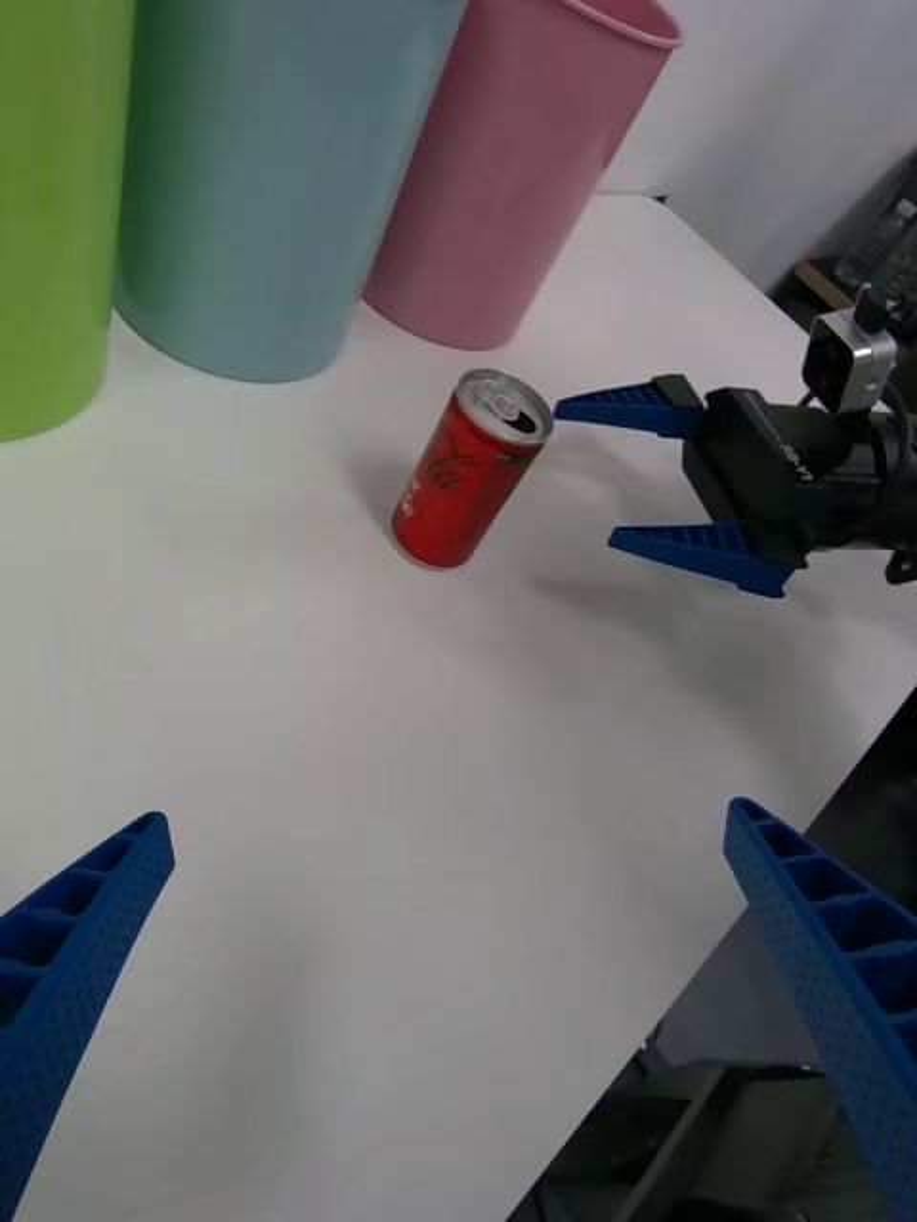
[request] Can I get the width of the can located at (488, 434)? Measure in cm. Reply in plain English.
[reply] The width of the can located at (488, 434) is 4.8 centimeters.
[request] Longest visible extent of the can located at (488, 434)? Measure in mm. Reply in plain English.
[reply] Judging from the image, the can located at (488, 434) is about 109 millimeters long.
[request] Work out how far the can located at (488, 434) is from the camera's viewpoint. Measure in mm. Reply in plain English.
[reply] The z-distance from the camera to the can located at (488, 434) is 352 millimeters.
